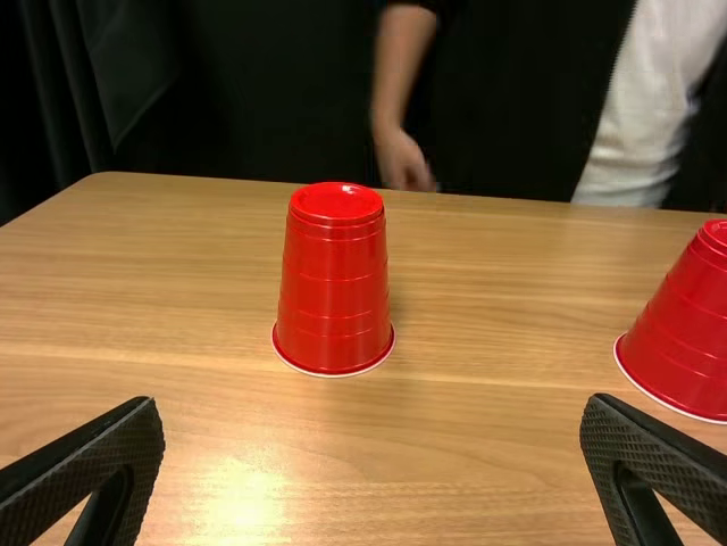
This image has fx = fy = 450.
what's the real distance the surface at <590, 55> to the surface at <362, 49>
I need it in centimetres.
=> 29.3 centimetres.
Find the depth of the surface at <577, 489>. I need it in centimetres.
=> 24.7 centimetres.
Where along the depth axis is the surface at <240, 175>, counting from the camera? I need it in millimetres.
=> 687 millimetres.
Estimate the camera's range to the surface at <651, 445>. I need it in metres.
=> 0.065 metres.
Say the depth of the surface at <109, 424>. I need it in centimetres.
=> 7.2 centimetres.
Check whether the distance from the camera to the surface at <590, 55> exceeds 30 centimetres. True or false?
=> True.
